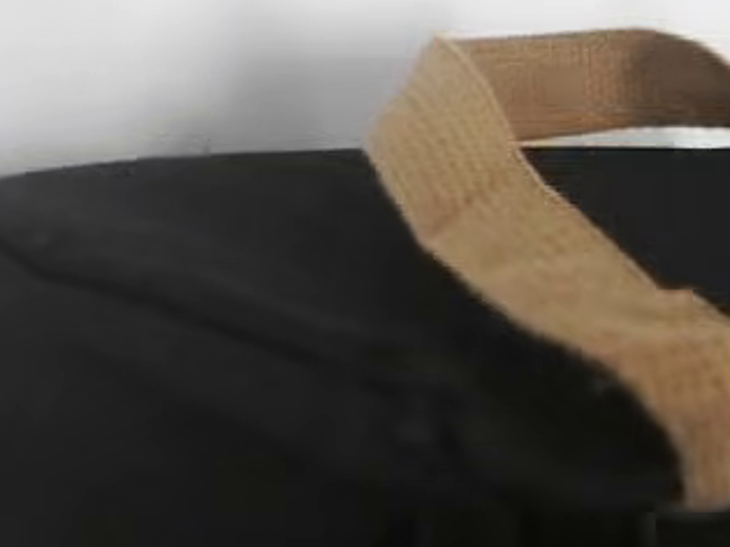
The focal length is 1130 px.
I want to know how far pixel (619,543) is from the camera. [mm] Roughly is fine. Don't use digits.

Ninety-five millimetres.

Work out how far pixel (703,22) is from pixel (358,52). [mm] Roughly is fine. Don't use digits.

One hundred eighteen millimetres.

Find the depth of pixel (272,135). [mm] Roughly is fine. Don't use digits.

Two hundred eighty-two millimetres.

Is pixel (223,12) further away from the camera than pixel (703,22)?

Nope.

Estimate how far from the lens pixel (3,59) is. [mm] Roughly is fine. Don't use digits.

Two hundred fifty-eight millimetres.

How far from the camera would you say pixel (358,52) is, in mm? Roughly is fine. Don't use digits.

Two hundred ninety-three millimetres.

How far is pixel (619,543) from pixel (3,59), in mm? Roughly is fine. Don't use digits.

Two hundred two millimetres.

